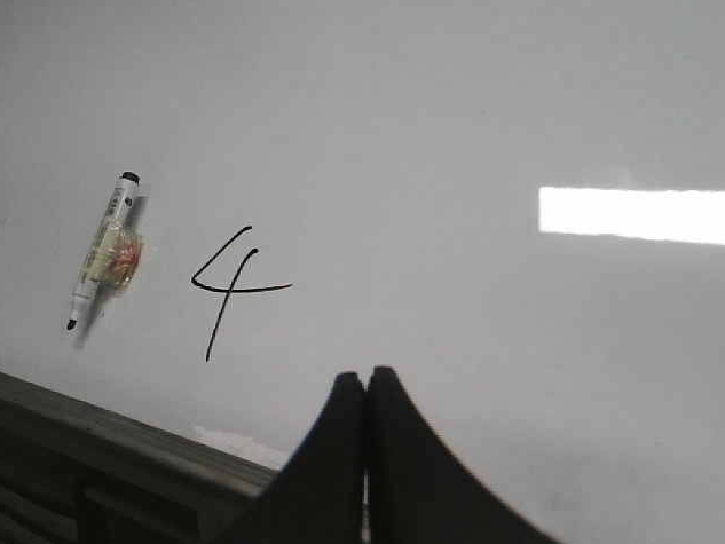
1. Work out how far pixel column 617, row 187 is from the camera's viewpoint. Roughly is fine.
317 mm
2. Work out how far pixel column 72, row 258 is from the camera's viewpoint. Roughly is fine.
484 mm
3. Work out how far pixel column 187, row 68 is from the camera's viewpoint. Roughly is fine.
520 mm
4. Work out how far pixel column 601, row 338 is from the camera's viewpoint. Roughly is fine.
291 mm
